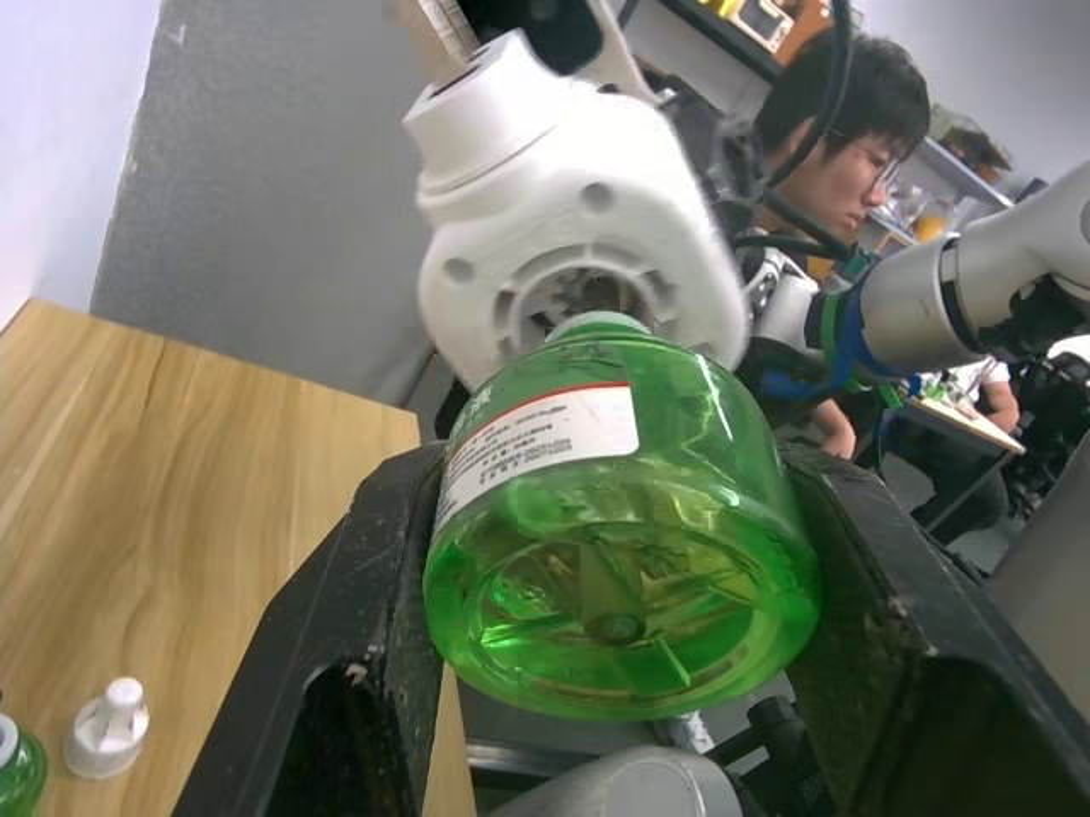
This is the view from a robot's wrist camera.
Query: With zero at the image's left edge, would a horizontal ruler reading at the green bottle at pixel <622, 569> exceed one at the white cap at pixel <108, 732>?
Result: yes
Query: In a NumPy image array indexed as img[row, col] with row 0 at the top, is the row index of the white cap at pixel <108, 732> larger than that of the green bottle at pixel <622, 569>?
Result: yes
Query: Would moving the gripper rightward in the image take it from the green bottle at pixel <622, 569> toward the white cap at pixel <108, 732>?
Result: no
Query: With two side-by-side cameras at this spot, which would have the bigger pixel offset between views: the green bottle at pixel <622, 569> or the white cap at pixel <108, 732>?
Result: the green bottle
